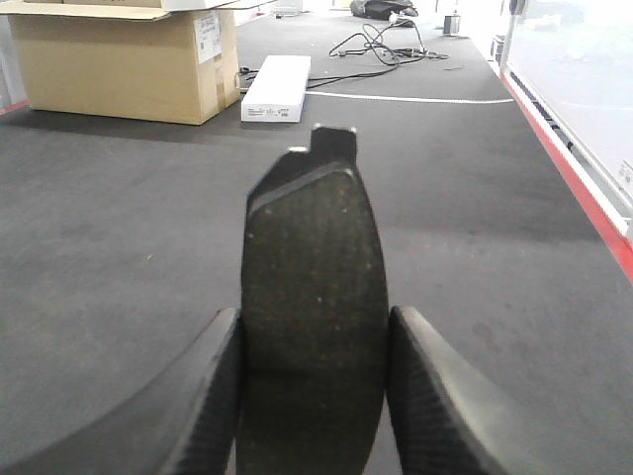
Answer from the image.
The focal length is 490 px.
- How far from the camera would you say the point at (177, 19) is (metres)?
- 1.004 m
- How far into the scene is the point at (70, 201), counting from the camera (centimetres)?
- 79.5 cm
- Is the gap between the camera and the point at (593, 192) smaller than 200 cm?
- yes
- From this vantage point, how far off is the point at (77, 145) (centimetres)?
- 101.0 cm
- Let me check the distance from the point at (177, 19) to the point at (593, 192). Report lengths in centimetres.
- 85.1 cm
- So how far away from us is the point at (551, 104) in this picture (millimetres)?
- 1185 mm
